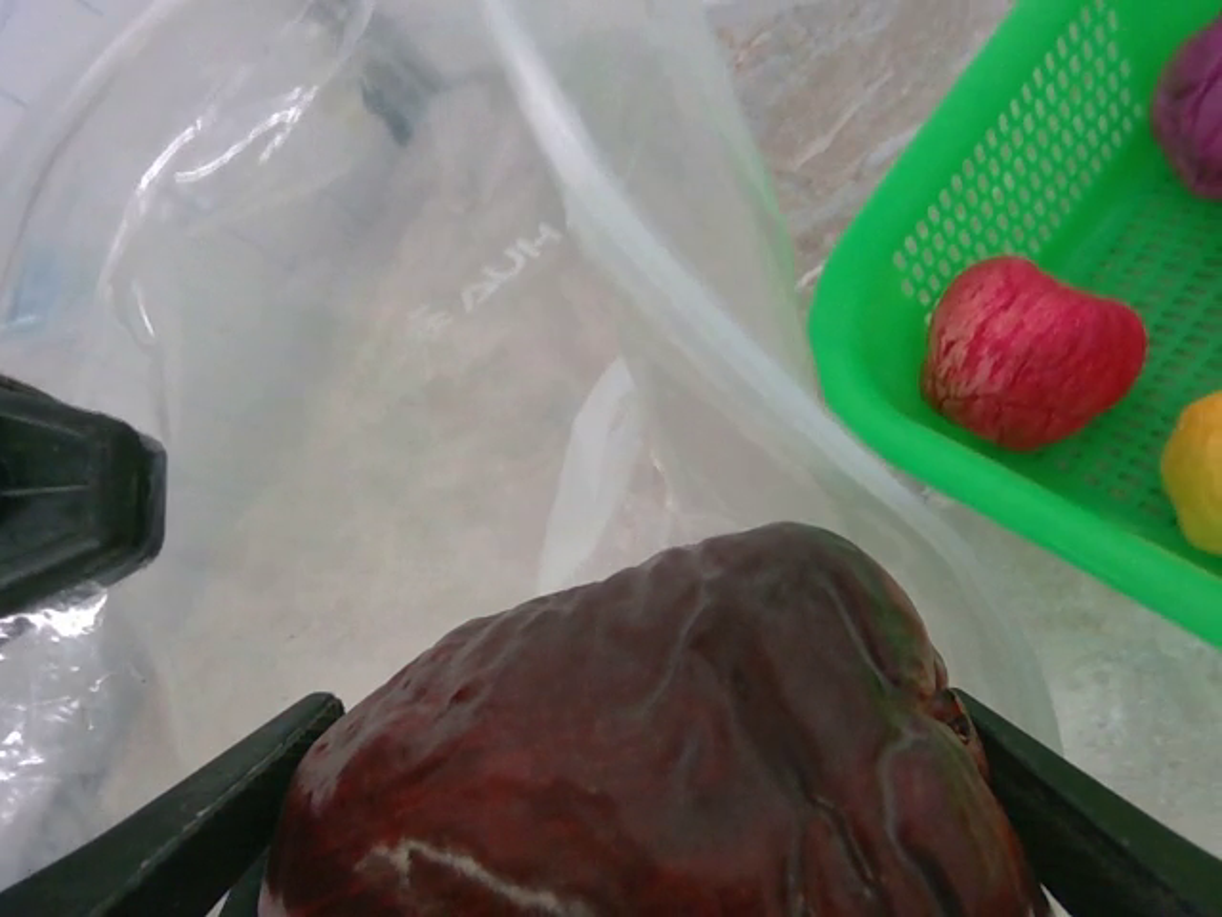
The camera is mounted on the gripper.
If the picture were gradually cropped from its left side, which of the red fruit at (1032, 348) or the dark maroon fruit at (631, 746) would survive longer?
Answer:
The red fruit
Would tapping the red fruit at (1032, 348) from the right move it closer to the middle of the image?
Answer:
Yes
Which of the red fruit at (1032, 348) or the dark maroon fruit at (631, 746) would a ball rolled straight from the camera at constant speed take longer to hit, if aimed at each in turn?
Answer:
The red fruit
